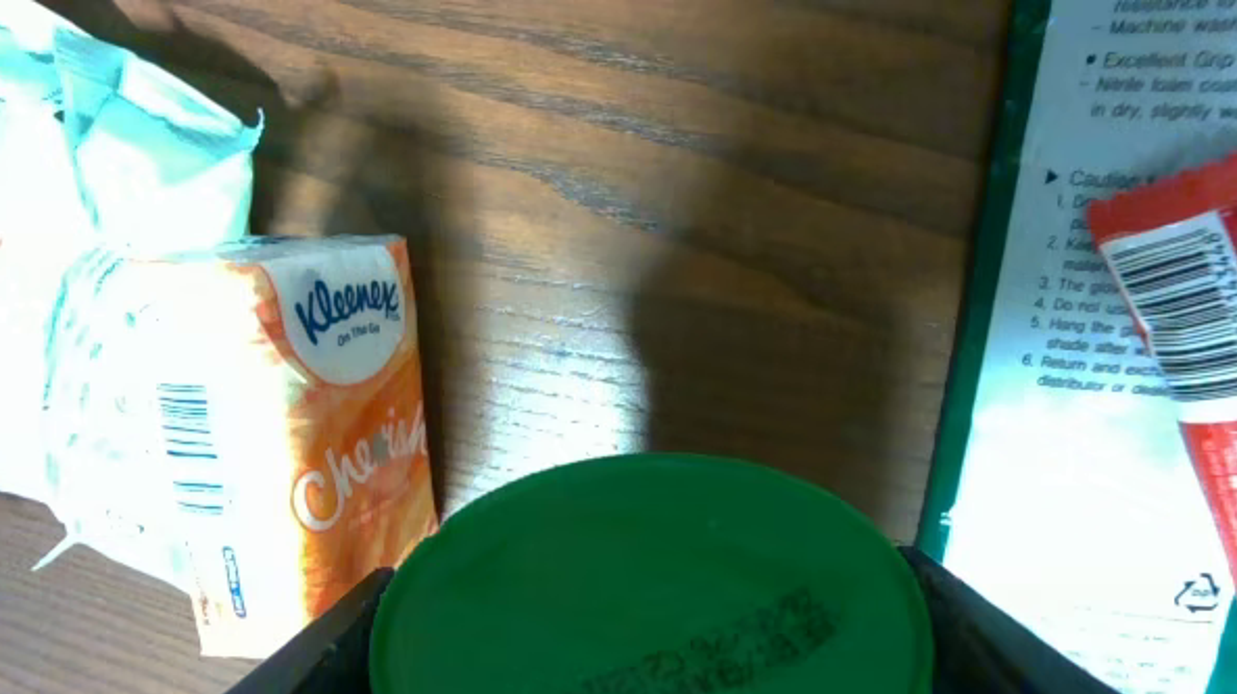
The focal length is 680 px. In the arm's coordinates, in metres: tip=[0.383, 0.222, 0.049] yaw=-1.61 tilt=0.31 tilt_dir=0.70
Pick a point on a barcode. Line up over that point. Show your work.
Barcode: at (1175, 263)
Spot straight below the gripper: (689, 480)
Offset right in the image ≈ 0.078 m
Offset up in the image ≈ 0.050 m
Image right, in the arm's axes = (cos(yaw), sin(yaw)) = (cos(-1.61), sin(-1.61)) = (-0.039, -0.999)
Image up, in the arm's axes = (-sin(yaw), cos(yaw)) = (0.999, -0.039)
Move = offset right * image right + offset up * image up = 0.078 * (-0.039, -0.999) + 0.050 * (0.999, -0.039) = (0.047, -0.080) m
New position = tip + move = (0.383, 0.222) + (0.047, -0.080) = (0.430, 0.142) m
Length of the move = sqrt(0.047^2 + (-0.080)^2) = 0.093 m
Lined up before the move (within 0.02 m)? 0.093 >= 0.02, so no
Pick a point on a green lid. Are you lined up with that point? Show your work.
Green lid: at (662, 603)
Spot straight below the gripper: (689, 480)
Offset right in the image ≈ 0.007 m (measured parallel to the ground, though from here the point appears left of the landing spot)
Offset up in the image ≈ 0.012 m (measured parallel to the ground, though from here the point appears below the landing spot)
Image right, in the arm's axes = (cos(yaw), sin(yaw)) = (cos(-1.61), sin(-1.61)) = (-0.039, -0.999)
Image up, in the arm's axes = (-sin(yaw), cos(yaw)) = (0.999, -0.039)
Move = offset right * image right + offset up * image up = 0.007 * (-0.039, -0.999) + 0.012 * (0.999, -0.039) = (0.012, -0.007) m
New position = tip + move = (0.383, 0.222) + (0.012, -0.007) = (0.395, 0.215) m
Length of the move = sqrt(0.012^2 + (-0.007)^2) = 0.014 m
Lined up (within 0.02 m)? 0.014 < 0.02, so yes
